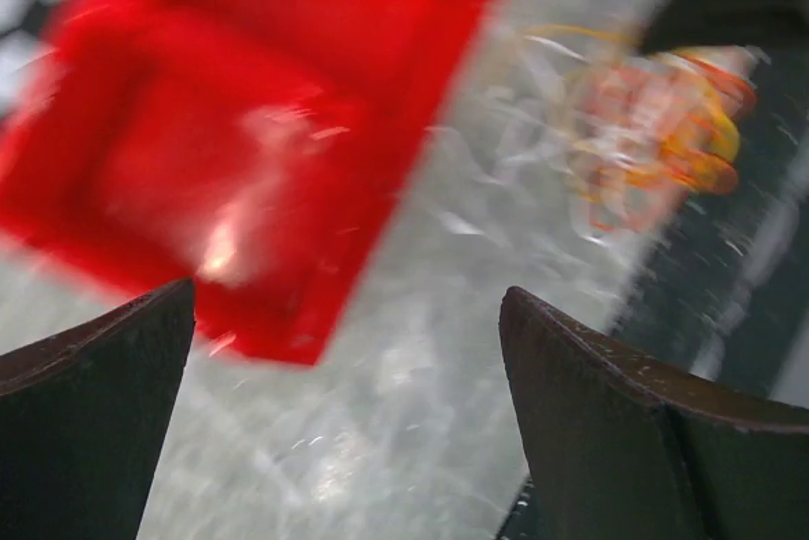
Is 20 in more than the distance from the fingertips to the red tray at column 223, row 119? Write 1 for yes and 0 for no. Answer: 1
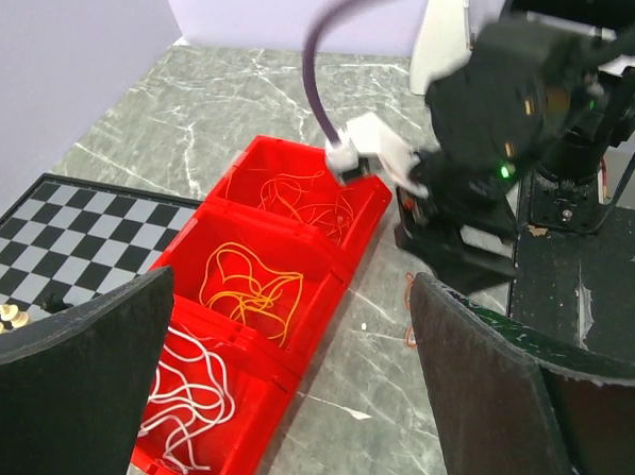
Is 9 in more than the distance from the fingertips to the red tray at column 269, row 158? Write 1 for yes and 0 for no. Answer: 0
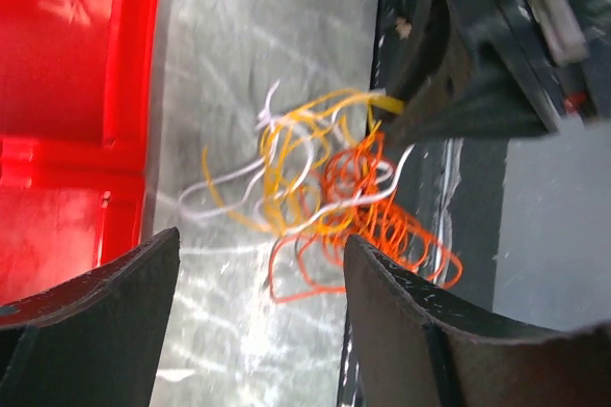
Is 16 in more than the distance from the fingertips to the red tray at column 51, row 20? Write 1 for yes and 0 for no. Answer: 1
